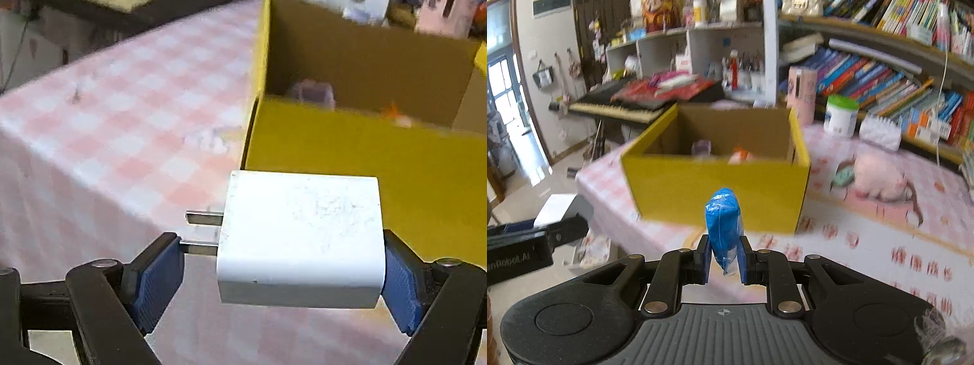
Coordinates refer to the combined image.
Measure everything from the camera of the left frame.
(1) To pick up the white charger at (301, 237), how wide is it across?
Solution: Roughly 4.8 centimetres
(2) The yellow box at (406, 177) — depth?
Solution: Roughly 30.1 centimetres
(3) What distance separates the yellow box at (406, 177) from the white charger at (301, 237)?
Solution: Roughly 18.3 centimetres
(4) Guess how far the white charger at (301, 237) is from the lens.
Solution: Roughly 13.4 centimetres
